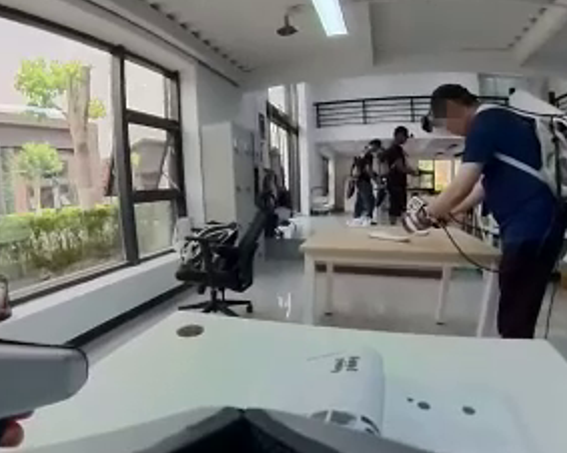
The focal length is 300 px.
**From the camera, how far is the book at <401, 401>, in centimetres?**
Looks like 33.4 centimetres.

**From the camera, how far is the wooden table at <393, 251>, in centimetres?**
Looks like 140.3 centimetres.

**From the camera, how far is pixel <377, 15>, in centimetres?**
Looks like 288.1 centimetres.

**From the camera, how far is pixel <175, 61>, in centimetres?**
Looks like 304.9 centimetres.

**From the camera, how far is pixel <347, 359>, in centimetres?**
Looks like 37.5 centimetres.

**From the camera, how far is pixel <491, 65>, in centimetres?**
Looks like 346.0 centimetres.

